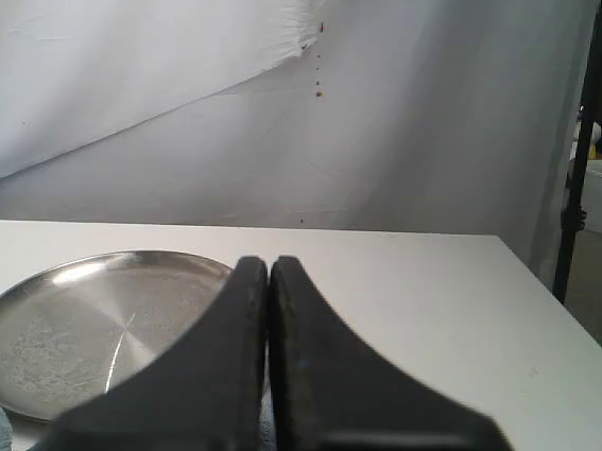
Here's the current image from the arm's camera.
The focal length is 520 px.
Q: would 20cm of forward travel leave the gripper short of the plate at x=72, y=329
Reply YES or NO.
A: YES
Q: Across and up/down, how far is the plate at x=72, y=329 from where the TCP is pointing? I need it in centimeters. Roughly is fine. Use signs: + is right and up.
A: [-17, -23]
